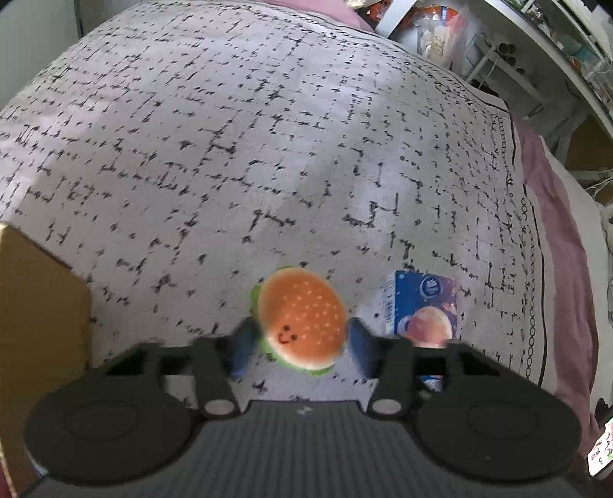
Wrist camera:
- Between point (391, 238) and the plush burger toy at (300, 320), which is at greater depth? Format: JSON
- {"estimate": "point (391, 238)"}
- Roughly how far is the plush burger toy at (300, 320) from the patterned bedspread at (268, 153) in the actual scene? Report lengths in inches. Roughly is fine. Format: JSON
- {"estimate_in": 6}
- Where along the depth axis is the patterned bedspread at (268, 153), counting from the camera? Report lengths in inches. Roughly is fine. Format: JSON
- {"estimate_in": 8}
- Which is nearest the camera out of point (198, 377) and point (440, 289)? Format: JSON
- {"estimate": "point (198, 377)"}
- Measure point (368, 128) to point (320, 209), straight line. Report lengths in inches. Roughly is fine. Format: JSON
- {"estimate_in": 5}
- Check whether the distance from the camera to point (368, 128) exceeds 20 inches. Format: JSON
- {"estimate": false}
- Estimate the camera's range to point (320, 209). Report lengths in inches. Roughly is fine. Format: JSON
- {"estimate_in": 8}
